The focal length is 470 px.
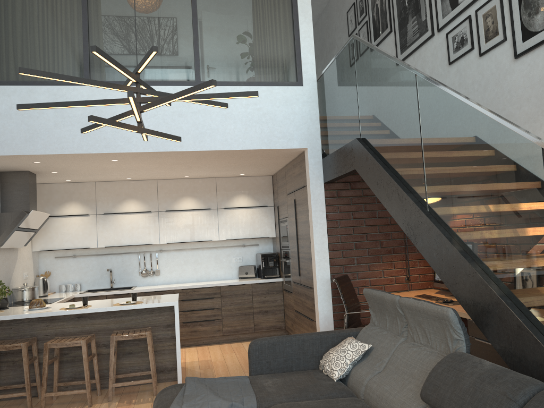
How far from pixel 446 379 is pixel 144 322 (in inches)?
135

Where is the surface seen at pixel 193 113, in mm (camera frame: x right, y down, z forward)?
(-837, -955, 4997)

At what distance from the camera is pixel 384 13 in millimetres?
6187

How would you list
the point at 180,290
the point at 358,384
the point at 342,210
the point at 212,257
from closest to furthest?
the point at 358,384
the point at 342,210
the point at 180,290
the point at 212,257

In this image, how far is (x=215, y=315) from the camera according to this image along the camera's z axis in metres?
6.64

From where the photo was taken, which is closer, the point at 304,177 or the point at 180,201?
the point at 304,177

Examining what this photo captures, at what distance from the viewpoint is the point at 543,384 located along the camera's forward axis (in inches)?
75.9

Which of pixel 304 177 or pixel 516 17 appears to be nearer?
pixel 516 17

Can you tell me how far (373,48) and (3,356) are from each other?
14.9 feet

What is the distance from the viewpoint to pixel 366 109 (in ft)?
13.3

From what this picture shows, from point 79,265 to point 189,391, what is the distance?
443cm

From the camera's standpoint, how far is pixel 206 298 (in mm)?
6621

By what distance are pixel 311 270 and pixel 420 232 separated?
2.29 m

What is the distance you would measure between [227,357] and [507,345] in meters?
4.08

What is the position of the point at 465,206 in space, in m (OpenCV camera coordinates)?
(1.11, 0.01, 2.71)

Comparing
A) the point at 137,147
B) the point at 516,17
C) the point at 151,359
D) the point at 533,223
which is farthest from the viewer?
the point at 137,147

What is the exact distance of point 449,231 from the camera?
9.43ft

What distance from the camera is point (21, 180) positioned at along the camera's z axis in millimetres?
5520

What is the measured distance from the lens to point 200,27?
5.14m

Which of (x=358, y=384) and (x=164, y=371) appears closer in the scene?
(x=358, y=384)

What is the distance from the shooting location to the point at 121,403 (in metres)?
4.34

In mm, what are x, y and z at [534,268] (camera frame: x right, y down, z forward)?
(1222, 298, 2196)

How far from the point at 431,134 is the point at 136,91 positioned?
6.03 feet
